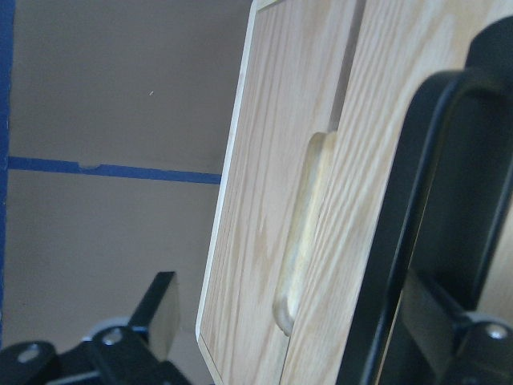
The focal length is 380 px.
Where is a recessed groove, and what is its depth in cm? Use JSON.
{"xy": [309, 225], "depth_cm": 22.4}
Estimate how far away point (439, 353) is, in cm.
11.3
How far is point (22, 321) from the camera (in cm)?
32.4
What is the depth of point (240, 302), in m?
0.295
